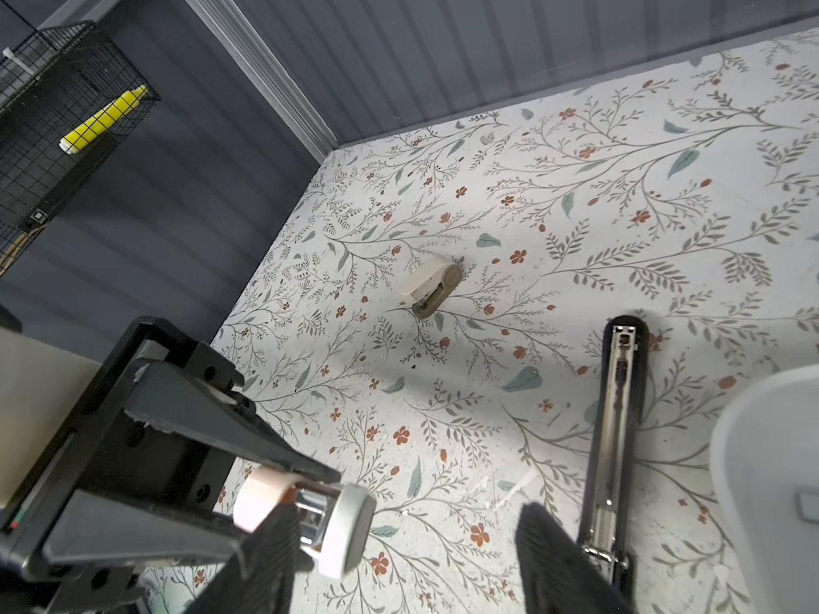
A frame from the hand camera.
<question>In which lateral direction, left or right, does the black stapler @ (618, 427) sit relative to the gripper?</question>
<answer>right</answer>
<question>Should the end effector go left or right so it's aligned with the white tray @ (750, 449)?</question>
<answer>right</answer>
<question>how much further forward from the fingertips to the white tray @ (750, 449)
Use inches. A rough figure will do. Just the number.</question>
<answer>3</answer>
<question>What's the approach distance from the fingertips to the black stapler @ (618, 427)? Use inches. A rough figure will do. Just the number.</question>
<answer>4</answer>
<question>Please say whether the white cap @ (345, 527) lies to the right of the robot's hand.</question>
<answer>Nope</answer>
